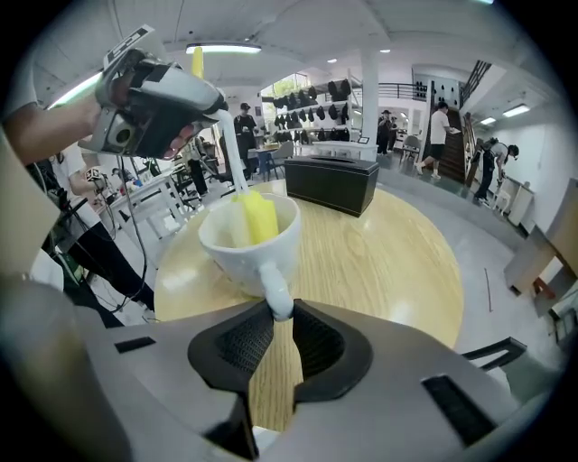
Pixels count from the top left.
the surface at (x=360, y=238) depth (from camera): 8.8 in
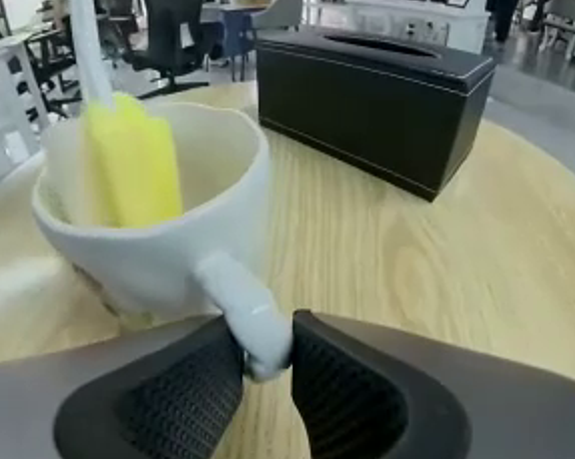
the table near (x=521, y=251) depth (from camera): 7.6 in
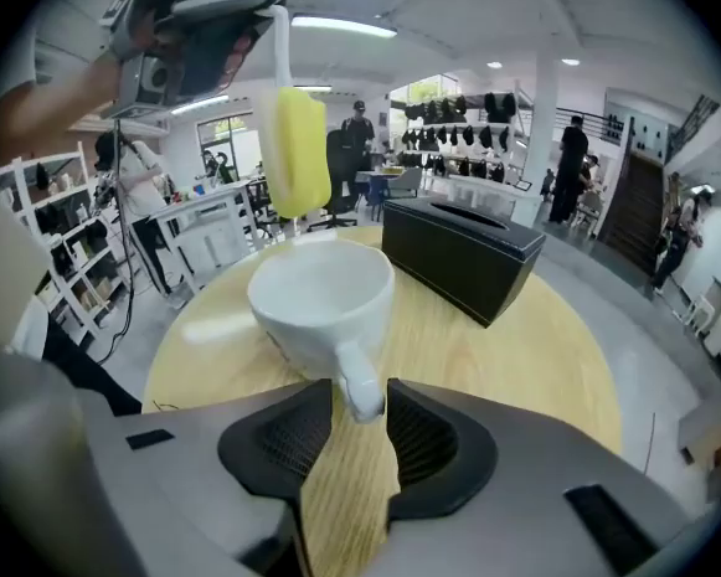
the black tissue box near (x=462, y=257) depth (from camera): 7.6 in
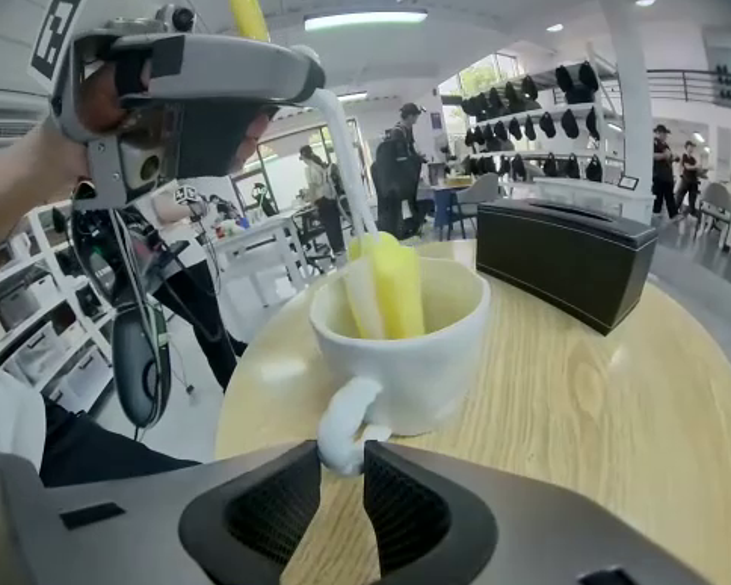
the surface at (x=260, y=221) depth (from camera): 58.8 in
